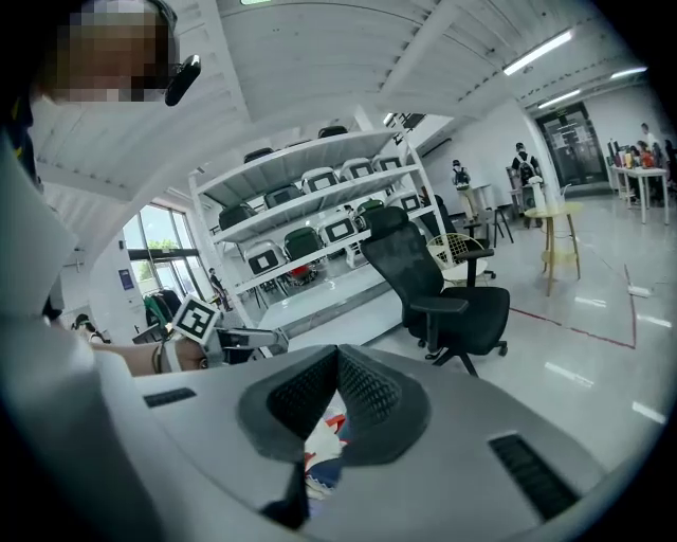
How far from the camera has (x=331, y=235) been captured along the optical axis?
1352 millimetres

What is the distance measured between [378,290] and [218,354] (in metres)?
2.073

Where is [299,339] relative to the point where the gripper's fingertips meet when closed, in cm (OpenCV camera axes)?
(-46.7, 83.0, 173.2)

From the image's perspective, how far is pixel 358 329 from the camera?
1599 millimetres

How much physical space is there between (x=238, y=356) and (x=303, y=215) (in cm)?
162.3

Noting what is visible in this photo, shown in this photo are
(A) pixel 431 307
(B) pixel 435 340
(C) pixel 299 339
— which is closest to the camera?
(A) pixel 431 307

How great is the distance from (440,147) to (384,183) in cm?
427.7

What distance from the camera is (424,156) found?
170.65 inches

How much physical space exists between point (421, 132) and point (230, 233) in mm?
5020

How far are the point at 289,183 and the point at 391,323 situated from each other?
158.3 centimetres

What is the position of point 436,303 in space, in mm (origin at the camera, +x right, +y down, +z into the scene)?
(403, 146, 586)

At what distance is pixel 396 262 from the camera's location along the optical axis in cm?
95.7

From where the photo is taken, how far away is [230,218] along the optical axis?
1150 millimetres

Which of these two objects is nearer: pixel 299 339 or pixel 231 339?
pixel 231 339

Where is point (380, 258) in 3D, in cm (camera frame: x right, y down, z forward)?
(25.2, -5.4, 93.5)

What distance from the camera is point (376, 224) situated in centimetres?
93.8

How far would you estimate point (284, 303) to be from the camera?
1689mm

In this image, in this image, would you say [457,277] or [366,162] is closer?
[457,277]

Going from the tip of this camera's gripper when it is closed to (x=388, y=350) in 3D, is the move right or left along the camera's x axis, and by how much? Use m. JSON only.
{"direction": "right", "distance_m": 0.472}

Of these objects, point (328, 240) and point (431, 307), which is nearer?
point (431, 307)

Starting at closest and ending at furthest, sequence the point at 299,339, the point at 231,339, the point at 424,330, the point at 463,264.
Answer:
the point at 231,339, the point at 424,330, the point at 463,264, the point at 299,339

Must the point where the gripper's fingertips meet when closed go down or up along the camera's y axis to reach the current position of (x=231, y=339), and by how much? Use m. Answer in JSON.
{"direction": "down", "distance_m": 0.083}

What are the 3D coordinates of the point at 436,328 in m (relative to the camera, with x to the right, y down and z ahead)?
(0.454, 0.283, 0.643)

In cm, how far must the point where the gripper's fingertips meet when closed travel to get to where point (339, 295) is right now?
124.2

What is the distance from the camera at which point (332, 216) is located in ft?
4.422

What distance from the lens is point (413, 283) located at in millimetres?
944

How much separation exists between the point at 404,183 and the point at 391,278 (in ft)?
4.887
